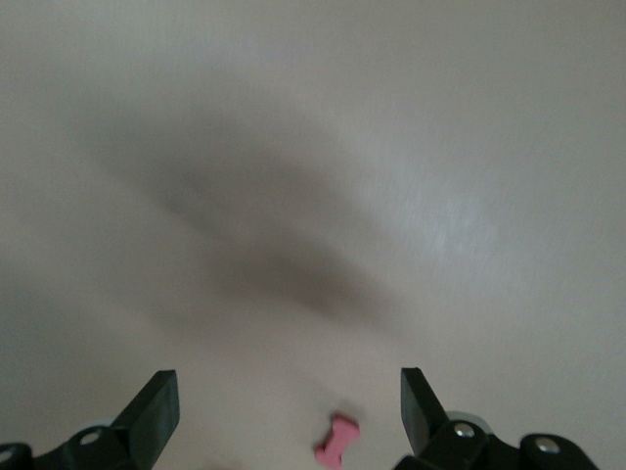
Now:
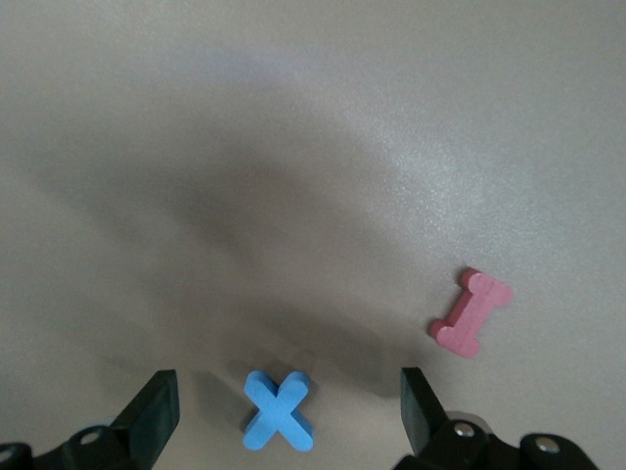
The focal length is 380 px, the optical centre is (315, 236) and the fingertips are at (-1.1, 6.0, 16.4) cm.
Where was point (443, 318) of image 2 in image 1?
[321, 443]
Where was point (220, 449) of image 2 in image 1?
out of view
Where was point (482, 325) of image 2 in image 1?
[343, 452]
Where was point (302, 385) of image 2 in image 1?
out of view
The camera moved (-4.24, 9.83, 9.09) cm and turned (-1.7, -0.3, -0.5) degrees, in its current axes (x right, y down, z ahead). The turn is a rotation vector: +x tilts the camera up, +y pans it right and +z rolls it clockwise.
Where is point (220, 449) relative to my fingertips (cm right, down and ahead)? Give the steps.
Match in image 1: out of view, so can't triangulate
Estimated depth: about 16.3 cm
Right of the camera: about -4.1 cm
Down from the camera: about 9.3 cm
From the fingertips = (right, down, depth) - fingertips = (-4.1, 9.3, 16.3) - (-1.1, 6.0, 16.4) = (-3.0, 3.3, -0.1) cm
Between the fingers? no
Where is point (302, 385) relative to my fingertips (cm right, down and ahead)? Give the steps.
Match in image 1: out of view, so can't triangulate
Estimated depth: about 14.7 cm
Right of the camera = (x - centre x) * depth / focal length = (302 - 315) * 14.7 / 380 = -0.5 cm
Down from the camera = (y - centre y) * depth / focal length = (385 - 236) * 14.7 / 380 = 5.8 cm
From the fingertips = (right, down, depth) - fingertips = (-0.5, 5.8, 14.7) - (-1.1, 6.0, 16.4) = (0.6, -0.2, -1.7) cm
Between the fingers? yes
